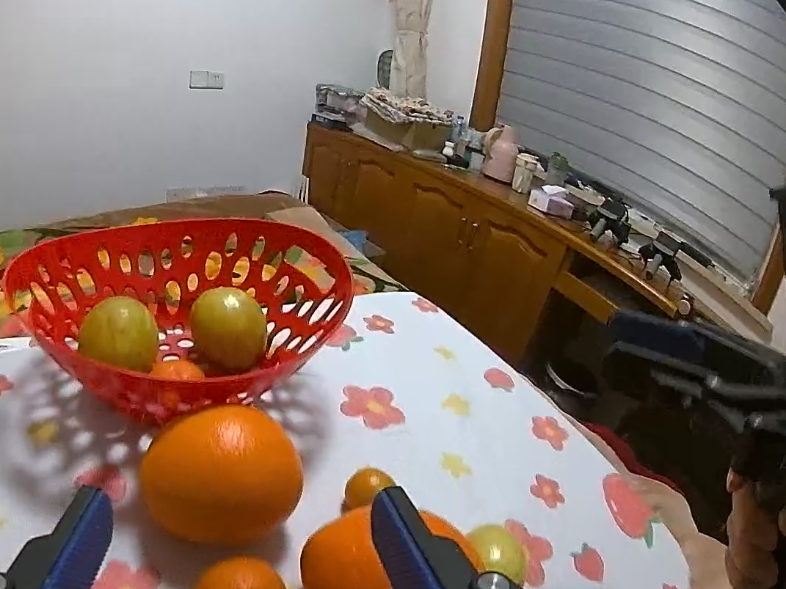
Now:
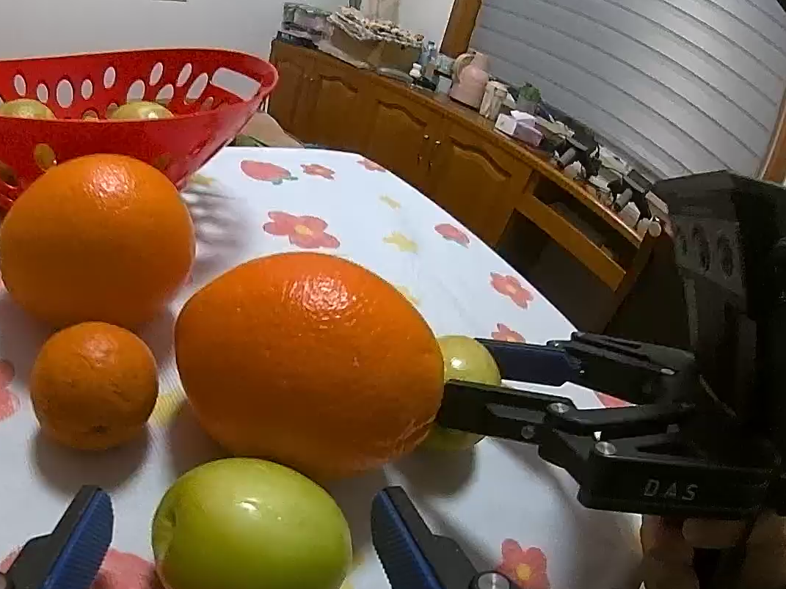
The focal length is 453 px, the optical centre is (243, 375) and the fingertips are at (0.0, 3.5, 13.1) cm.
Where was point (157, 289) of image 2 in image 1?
[274, 518]
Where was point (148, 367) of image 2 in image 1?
out of view
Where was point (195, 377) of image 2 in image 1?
out of view
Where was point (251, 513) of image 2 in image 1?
out of view
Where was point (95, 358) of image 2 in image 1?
out of view
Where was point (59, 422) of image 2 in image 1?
out of view
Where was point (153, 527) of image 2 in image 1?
out of view
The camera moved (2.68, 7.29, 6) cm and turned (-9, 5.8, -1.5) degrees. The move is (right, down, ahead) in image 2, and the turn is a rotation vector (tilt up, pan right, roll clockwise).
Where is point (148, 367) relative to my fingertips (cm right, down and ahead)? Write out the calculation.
Match in image 1: out of view, so can't triangulate
Depth by eye ≈ 14.8 cm
Right of the camera = (x − centre x) × depth ÷ focal length = (148 − 243) × 14.8 ÷ 453 = -3.1 cm
Down from the camera = (y − centre y) × depth ÷ focal length = (367 − 375) × 14.8 ÷ 453 = -0.3 cm
From the fingertips = (right, down, depth) − fingertips = (-3.1, -0.3, 14.8) − (0.0, 3.5, 13.1) = (-3.1, -3.8, 1.7) cm
Between the fingers? no
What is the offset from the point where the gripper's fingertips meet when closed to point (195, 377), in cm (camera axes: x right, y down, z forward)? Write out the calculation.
Match in image 1: out of view, so can't triangulate
Depth by eye ≈ 13.8 cm
Right of the camera = (x − centre x) × depth ÷ focal length = (195 − 243) × 13.8 ÷ 453 = -1.5 cm
Down from the camera = (y − centre y) × depth ÷ focal length = (377 − 375) × 13.8 ÷ 453 = 0.1 cm
From the fingertips = (right, down, depth) − fingertips = (-1.5, 0.1, 13.8) − (0.0, 3.5, 13.1) = (-1.5, -3.4, 0.7) cm
Between the fingers? no
